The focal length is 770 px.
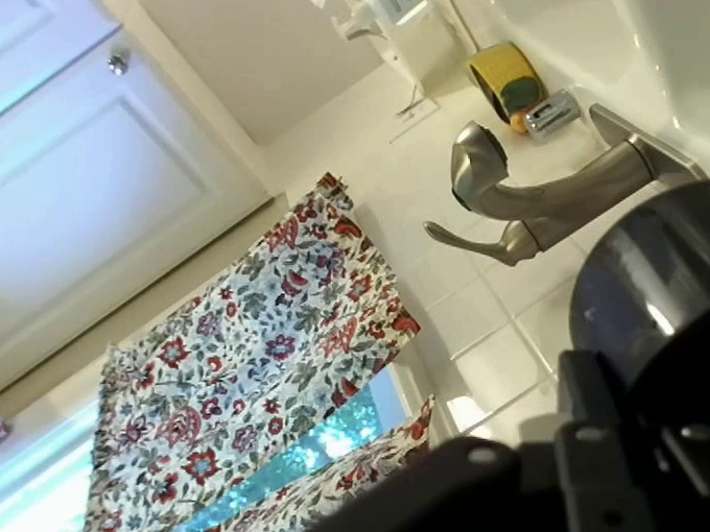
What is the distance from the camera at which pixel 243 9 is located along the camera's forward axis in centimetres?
153.9

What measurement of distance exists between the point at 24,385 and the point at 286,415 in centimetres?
77.9

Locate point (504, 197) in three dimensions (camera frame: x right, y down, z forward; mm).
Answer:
(134, -61, 676)

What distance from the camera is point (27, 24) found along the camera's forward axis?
47.47 inches

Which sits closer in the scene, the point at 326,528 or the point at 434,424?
the point at 326,528

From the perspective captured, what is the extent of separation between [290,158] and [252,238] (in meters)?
0.232

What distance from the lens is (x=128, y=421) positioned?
105.7 cm

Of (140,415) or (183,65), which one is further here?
(183,65)

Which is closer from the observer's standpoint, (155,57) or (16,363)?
(155,57)

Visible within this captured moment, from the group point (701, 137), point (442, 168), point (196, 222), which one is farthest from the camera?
point (196, 222)

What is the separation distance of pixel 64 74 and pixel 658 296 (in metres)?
1.238

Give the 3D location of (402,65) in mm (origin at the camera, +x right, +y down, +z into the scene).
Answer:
(92, -374, 1447)

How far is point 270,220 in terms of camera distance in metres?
1.380

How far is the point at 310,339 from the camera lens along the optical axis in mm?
929

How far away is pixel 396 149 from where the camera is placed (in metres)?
1.289

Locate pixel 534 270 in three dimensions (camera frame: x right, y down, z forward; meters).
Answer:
(0.202, 0.005, 0.847)

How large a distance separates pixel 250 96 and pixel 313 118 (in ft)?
0.432

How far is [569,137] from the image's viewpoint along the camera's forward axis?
962mm

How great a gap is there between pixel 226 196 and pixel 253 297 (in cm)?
42.2

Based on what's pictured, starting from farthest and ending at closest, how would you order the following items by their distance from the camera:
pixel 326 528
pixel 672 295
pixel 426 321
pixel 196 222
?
pixel 196 222 → pixel 426 321 → pixel 672 295 → pixel 326 528

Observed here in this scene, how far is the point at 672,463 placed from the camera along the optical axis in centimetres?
11.5

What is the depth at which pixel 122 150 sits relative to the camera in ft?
4.317

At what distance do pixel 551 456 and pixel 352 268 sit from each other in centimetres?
85.6
